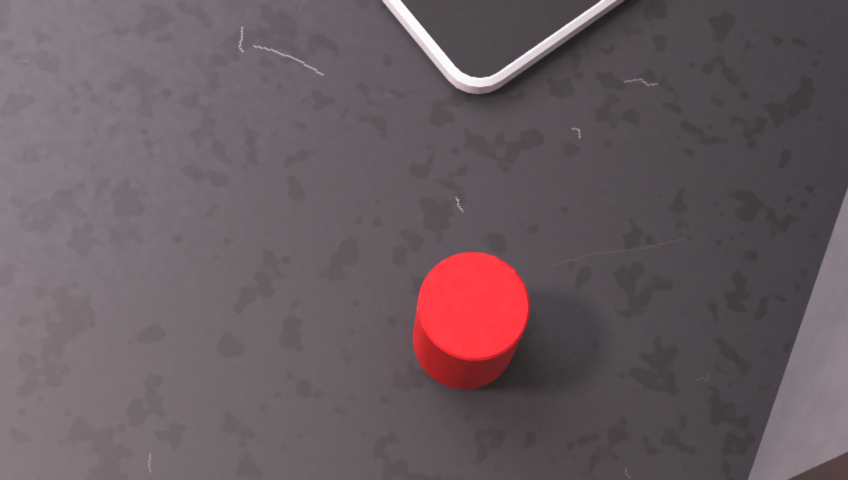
1. Estimate depth: the cylinder at (469, 319). In inches, please. A rough figure will do. Just the number.
13
2. I need to know if pixel (630, 331) is closer than 8 inches to the camera.
No
3. Give an estimate of the distance between the cylinder at (469, 319) and pixel (791, 413). In inches, please. A rough figure will do. Just the number.
3
4. Can you see whether pixel (387, 56) or pixel (518, 289) is farther from the camera?
pixel (387, 56)
5. Depth of pixel (791, 413) from the viewer? In inches, please. A rough figure will do. Just the number.
14
6. Quick one: depth of pixel (473, 30)? In inches, please. A rough figure will do. Just the number.
15
